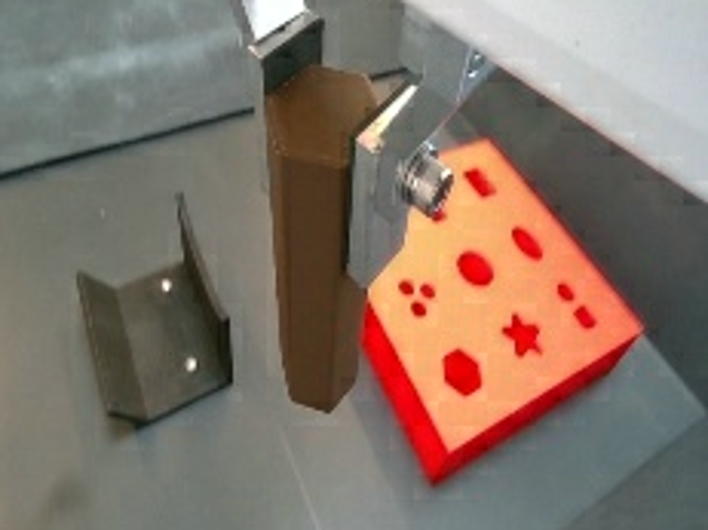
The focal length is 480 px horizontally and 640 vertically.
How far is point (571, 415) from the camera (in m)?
0.447
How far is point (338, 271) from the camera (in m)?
0.140
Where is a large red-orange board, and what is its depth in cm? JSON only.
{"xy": [488, 317], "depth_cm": 43.0}
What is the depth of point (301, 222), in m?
0.131
